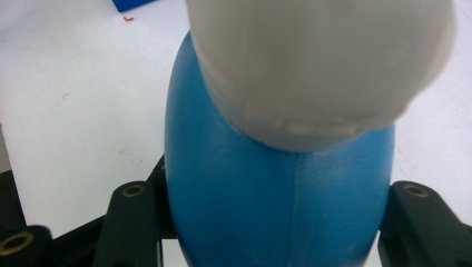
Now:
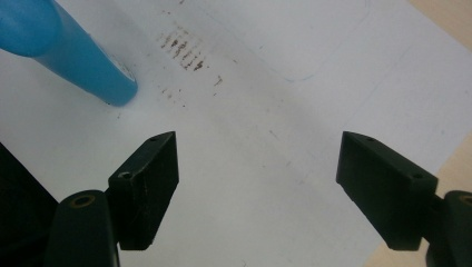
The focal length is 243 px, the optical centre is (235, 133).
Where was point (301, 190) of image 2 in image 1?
out of view
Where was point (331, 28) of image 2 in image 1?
out of view
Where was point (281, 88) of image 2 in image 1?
out of view
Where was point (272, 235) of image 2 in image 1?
out of view
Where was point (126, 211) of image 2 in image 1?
on the gripper
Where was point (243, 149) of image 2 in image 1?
out of view
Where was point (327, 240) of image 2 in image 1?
out of view
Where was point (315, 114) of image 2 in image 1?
out of view
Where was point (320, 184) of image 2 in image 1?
out of view
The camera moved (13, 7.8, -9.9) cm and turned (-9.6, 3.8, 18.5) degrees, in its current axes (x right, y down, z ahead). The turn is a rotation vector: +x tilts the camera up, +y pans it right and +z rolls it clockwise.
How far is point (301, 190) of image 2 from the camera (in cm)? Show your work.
Match in image 1: out of view, so can't triangulate
Depth by eye ≈ 28.8 cm
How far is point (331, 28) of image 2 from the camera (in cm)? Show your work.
Match in image 1: out of view, so can't triangulate
Depth by eye ≈ 32.0 cm
